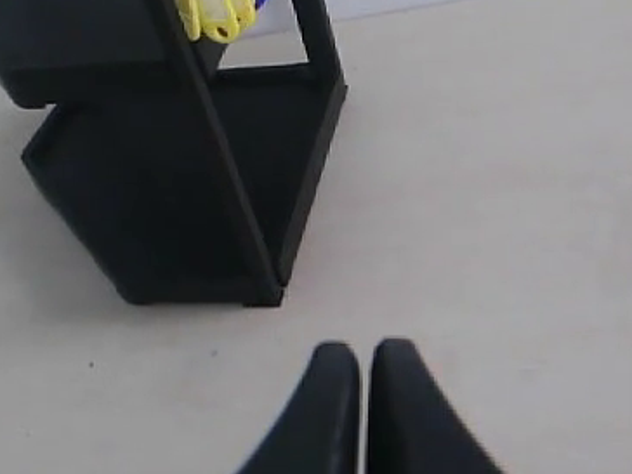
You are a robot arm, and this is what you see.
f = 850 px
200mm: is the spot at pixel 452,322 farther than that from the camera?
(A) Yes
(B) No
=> A
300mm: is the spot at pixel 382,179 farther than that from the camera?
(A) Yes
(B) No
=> A
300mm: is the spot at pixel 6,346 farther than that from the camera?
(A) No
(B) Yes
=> B
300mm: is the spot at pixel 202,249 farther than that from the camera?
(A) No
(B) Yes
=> B
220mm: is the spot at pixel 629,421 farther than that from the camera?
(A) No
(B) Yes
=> B
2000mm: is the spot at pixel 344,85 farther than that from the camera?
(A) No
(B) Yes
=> A
